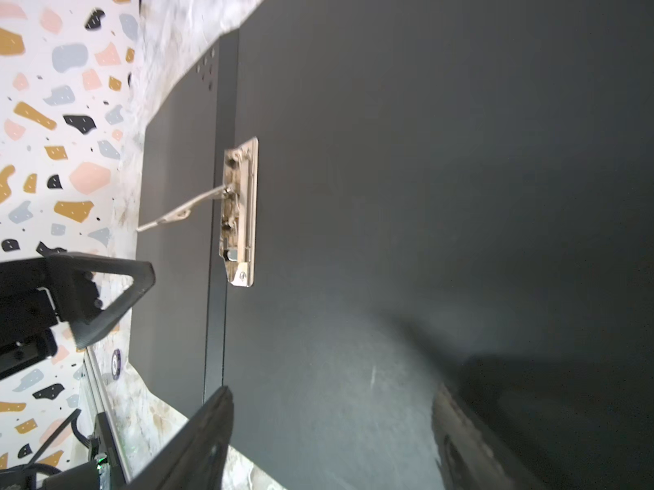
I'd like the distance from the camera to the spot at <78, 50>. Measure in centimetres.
49.0 centimetres
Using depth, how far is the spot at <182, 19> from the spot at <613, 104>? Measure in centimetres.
42.1 centimetres
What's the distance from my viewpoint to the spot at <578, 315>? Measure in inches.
3.1 inches
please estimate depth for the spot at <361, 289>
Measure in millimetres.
129 millimetres
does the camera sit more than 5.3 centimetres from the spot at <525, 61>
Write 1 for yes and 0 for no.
1
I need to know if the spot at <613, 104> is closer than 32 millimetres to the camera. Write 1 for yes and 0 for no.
0
